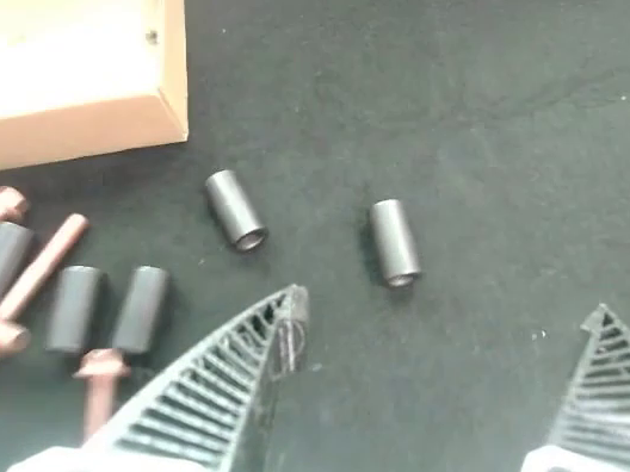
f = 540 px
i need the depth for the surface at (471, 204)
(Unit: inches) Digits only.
9.9
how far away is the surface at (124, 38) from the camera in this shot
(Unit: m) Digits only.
0.308
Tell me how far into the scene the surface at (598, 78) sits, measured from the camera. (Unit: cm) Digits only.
27.0
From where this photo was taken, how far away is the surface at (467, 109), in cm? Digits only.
27.2
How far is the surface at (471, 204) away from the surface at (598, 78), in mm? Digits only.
97
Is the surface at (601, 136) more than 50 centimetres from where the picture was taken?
no
